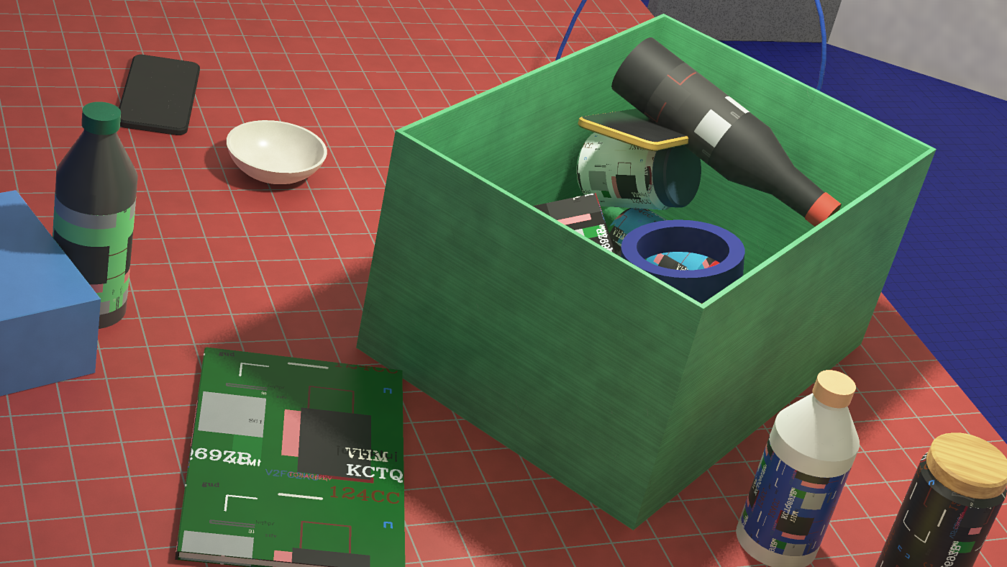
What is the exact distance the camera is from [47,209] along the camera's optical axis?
5.195 feet

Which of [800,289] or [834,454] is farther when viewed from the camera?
[800,289]

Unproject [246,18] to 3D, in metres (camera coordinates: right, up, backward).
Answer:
(-0.295, 0.304, -1.974)

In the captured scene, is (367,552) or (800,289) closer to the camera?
(367,552)

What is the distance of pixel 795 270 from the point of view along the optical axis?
1385mm

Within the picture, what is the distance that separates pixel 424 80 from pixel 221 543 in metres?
0.799

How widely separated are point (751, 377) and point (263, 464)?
16.02 inches

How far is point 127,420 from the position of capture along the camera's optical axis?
4.481 ft

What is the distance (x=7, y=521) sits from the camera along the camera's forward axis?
1.250 meters

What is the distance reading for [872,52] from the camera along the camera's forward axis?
174.50 inches

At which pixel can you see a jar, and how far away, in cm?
(948, 505), 128.4 cm

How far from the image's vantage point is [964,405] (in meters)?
1.610

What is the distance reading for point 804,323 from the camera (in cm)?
147.6

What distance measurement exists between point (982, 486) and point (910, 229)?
8.313 ft

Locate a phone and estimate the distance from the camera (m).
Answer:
[633, 129], 1.506 m

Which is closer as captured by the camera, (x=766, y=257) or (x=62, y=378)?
(x=62, y=378)

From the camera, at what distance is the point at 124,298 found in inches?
57.57

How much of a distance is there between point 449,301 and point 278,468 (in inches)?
7.75

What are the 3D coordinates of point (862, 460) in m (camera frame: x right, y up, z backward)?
(0.314, -0.155, -1.509)
